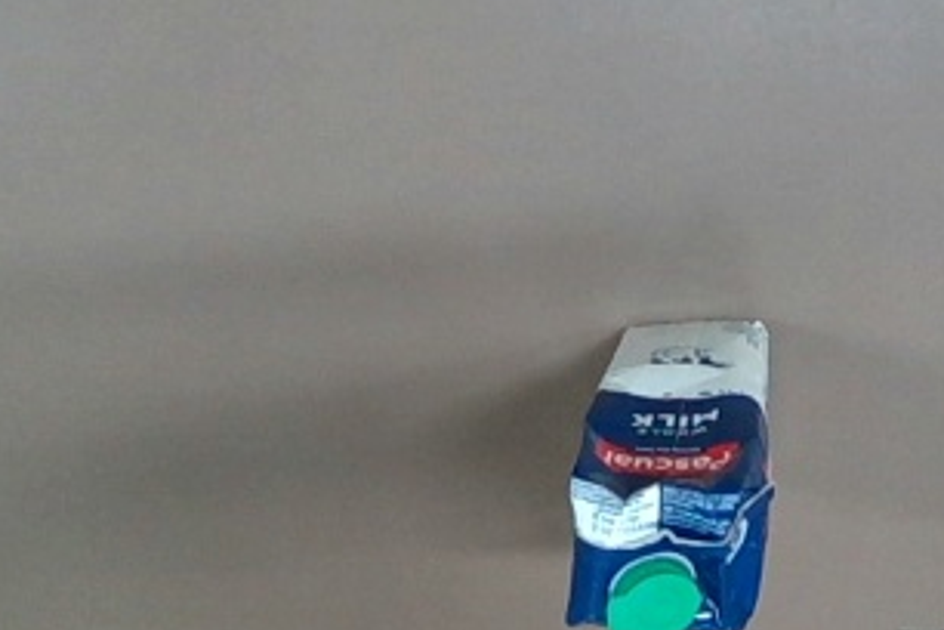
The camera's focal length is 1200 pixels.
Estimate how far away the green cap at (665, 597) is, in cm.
43.0
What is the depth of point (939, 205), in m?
0.597
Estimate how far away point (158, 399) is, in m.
0.621
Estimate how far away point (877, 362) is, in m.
0.610
